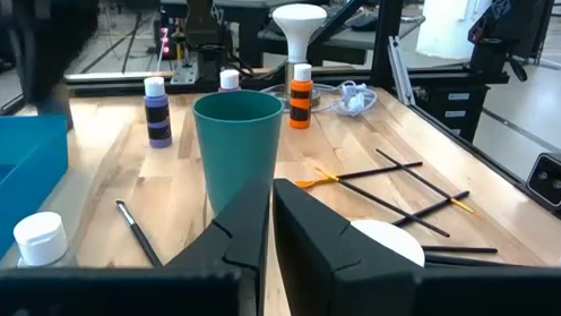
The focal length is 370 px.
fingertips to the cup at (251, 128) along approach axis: 8.1 in.
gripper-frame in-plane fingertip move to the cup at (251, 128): 0.1 in right; 2.2 in down.
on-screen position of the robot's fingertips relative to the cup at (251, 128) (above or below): Below.
